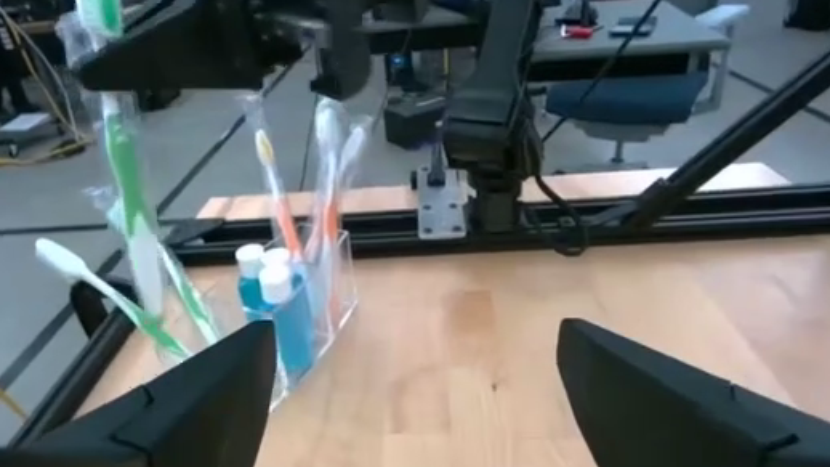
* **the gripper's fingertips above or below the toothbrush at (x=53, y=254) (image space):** below
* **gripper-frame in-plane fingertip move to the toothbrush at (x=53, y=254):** 0.20m left; 0.05m down
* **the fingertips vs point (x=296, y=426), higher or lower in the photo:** higher
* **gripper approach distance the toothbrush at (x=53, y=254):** 0.19m
